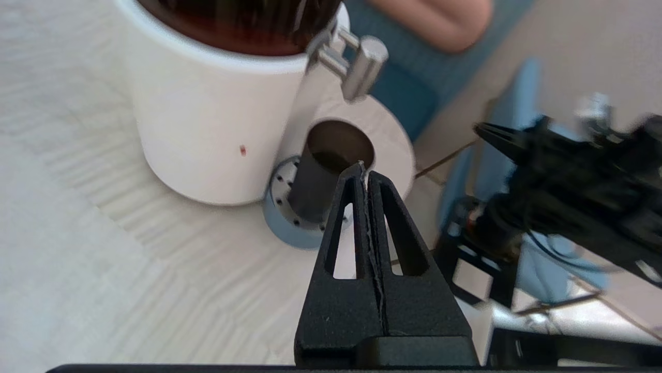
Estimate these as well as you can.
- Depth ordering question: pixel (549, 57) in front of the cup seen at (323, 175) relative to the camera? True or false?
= False.
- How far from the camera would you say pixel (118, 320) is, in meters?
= 0.35
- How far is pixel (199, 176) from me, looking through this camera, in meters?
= 0.38
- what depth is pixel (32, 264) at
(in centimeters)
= 35
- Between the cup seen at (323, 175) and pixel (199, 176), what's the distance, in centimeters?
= 15
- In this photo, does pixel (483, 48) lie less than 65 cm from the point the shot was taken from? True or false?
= False.
